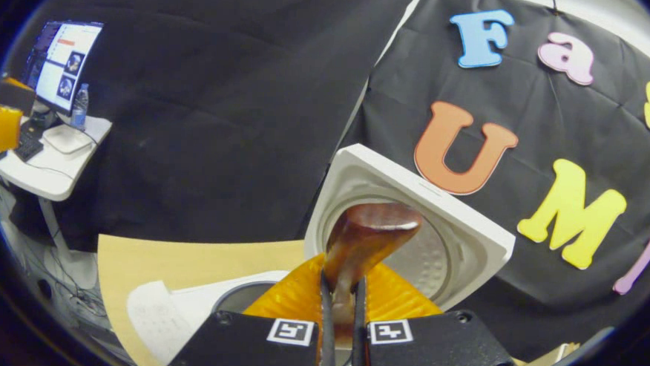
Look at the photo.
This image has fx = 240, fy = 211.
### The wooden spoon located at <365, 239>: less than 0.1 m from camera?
yes

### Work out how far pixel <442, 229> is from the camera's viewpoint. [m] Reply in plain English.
Looking through the camera, pixel <442, 229> is about 0.201 m away.

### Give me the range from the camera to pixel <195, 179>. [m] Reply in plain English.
The estimated depth of pixel <195, 179> from the camera is 0.961 m.

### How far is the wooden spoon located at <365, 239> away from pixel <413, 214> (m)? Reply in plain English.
Measured in 3D, the distance from the wooden spoon located at <365, 239> to pixel <413, 214> is 0.020 m.

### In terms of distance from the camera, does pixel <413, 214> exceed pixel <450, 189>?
no

